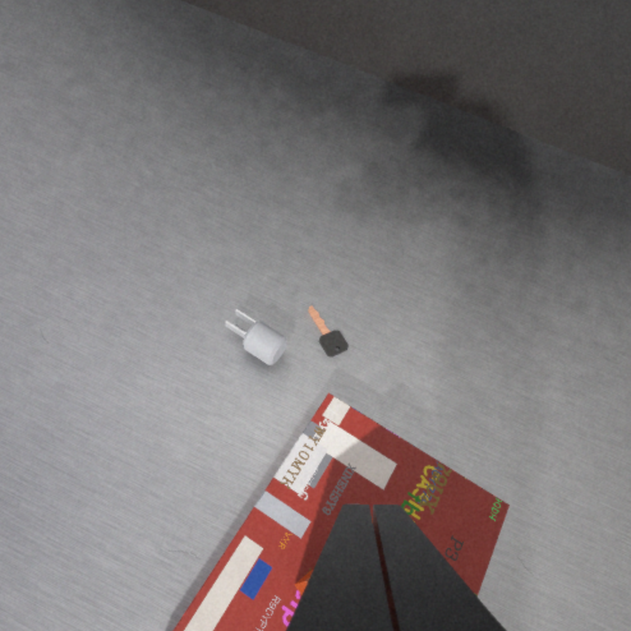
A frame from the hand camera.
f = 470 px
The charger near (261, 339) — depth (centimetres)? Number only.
33.9
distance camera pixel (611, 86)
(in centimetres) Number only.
58.0
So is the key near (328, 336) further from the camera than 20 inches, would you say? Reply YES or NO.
NO
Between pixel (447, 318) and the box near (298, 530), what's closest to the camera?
box near (298, 530)
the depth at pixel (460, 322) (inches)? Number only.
15.8
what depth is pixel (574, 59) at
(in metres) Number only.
0.576
